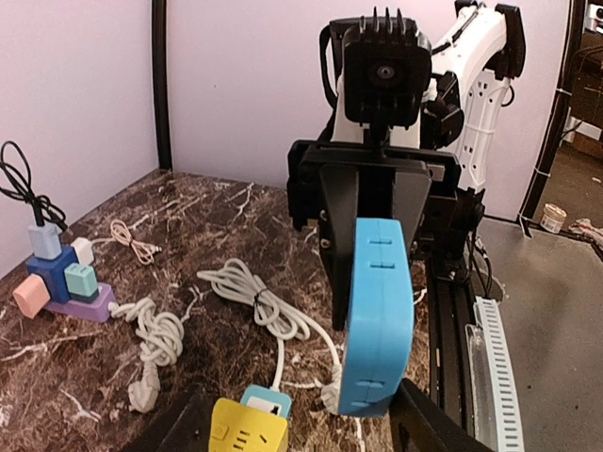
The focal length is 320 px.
1. Tapping the pink block at column 32, row 296 on its right edge sends it which way, away from the centre or toward the centre of the image?
Away from the centre
2. If the gripper slid straight sideways into the pink block at column 32, row 296, which side of the pink block at column 32, row 296, as the camera sees it, would not take the hit, right or left?
Left
3. Which side should I shove the purple power strip from, right or left, so it slides out of the frame across the closer side edge?
Right
